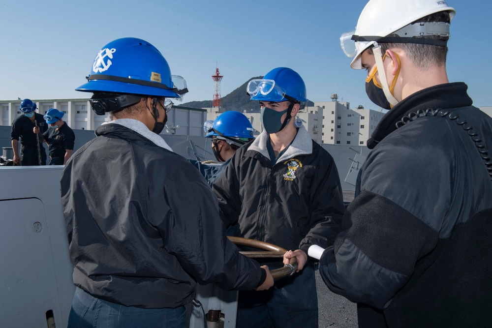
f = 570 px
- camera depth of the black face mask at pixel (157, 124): 186 cm
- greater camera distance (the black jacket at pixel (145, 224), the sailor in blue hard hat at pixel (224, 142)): the sailor in blue hard hat
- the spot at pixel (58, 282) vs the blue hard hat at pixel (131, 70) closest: the blue hard hat at pixel (131, 70)
